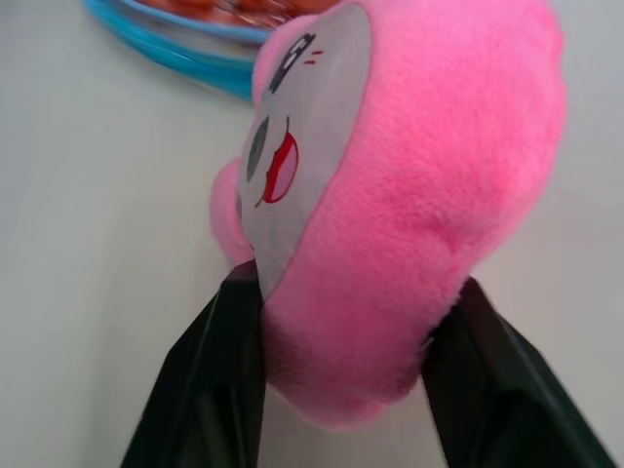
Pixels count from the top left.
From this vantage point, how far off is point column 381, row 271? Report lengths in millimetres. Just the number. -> 60
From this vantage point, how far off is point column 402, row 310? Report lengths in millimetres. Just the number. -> 63
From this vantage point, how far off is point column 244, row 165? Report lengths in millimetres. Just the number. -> 100
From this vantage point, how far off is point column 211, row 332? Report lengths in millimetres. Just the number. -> 63
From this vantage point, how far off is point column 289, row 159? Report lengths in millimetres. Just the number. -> 72
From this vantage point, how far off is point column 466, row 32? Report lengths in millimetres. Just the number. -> 61
